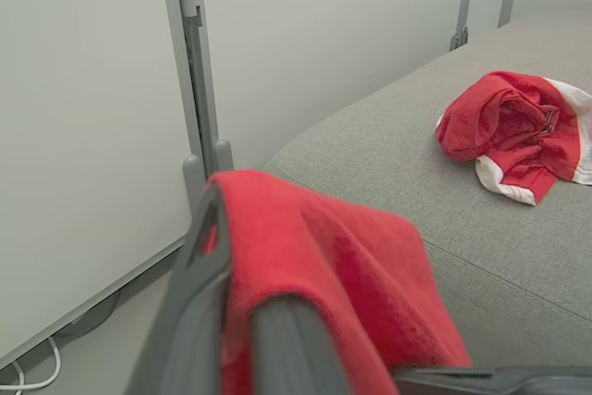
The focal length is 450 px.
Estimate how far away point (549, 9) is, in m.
1.212
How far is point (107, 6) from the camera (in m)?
0.646
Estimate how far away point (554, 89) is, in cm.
47.2
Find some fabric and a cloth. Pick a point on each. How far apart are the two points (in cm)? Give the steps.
Fabric: pixel (544, 271), depth ~ 39.0 cm
Cloth: pixel (519, 125), depth ~ 48.1 cm
Difference in the image plane ~ 14.0 cm
Depth difference = 48.1 - 39.0 = 9.1 cm
Total distance = sqrt(difference in the image plane**2 + depth difference**2) = sqrt(14.0**2 + 9.1**2) = 16.7 cm
